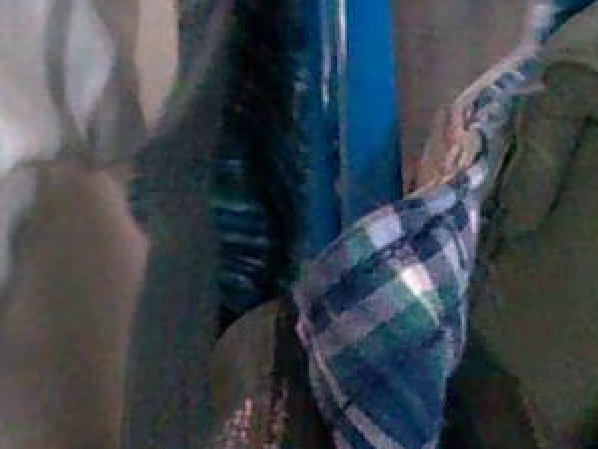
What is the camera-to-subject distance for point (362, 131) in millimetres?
104

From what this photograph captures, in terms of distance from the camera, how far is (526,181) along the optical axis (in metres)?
0.71

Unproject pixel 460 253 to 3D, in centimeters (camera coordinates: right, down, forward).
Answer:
(1.3, 0.3, 6.8)

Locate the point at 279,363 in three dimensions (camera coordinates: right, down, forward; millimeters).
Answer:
(-2, 12, 70)

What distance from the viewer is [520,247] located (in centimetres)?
75.2

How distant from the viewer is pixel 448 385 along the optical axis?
0.230ft

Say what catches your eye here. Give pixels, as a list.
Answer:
- blue hanger [344,35]

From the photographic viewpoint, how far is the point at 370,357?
67 mm

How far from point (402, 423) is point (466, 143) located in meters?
0.03

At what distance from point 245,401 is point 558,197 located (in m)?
0.68

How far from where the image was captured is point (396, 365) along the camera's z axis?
67 millimetres

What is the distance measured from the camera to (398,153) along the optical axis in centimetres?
10.3

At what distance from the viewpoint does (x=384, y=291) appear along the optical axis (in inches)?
2.60
